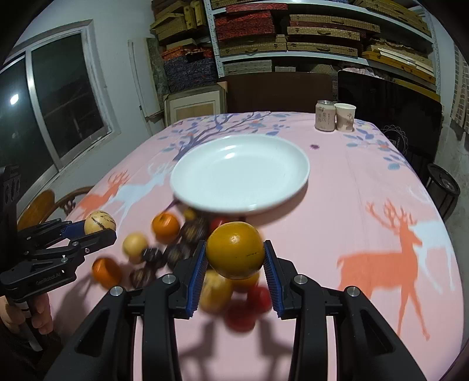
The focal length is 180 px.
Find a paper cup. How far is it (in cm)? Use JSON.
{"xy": [344, 116], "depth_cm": 43.1}
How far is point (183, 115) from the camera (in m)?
1.467
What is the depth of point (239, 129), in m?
0.556
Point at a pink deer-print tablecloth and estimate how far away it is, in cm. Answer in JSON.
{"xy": [381, 205], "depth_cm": 23.4}
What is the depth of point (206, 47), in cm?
144.6
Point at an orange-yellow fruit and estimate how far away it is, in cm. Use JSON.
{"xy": [234, 248], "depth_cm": 10.1}
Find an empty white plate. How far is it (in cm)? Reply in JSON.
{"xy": [238, 173], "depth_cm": 35.0}
